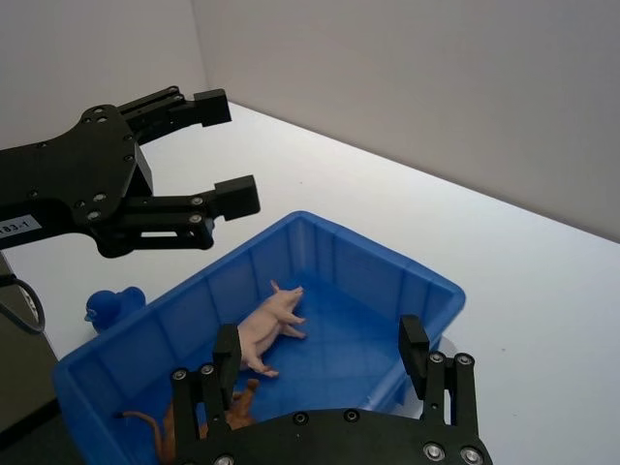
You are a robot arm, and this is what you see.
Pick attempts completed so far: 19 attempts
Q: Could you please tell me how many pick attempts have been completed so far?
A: So far, 19 pick attempts have been completed.
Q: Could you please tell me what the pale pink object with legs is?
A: It is a toy pig.
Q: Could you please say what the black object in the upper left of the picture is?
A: A robot arm's gripper.
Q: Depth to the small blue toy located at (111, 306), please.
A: 33.7 cm.
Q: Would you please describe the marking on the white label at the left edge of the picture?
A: The label has dark printed characters on it, ending in "83-1".
